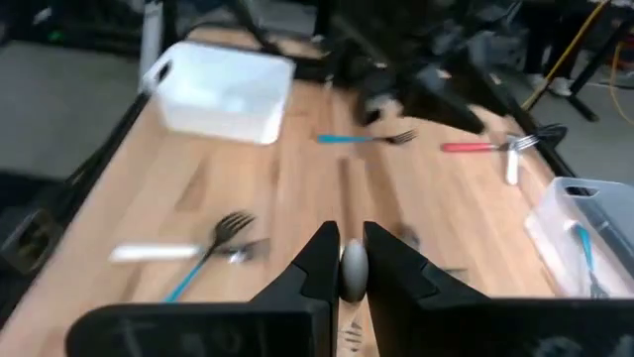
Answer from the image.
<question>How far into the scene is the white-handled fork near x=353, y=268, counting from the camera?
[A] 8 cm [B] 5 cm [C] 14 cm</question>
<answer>[A] 8 cm</answer>
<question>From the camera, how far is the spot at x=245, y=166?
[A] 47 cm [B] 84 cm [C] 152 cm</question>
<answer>[A] 47 cm</answer>
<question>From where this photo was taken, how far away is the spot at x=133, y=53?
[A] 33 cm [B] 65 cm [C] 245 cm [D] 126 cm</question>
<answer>[B] 65 cm</answer>
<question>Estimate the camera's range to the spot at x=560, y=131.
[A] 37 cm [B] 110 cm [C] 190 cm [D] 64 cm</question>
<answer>[D] 64 cm</answer>
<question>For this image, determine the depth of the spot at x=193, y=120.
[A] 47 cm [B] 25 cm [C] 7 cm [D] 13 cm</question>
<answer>[A] 47 cm</answer>
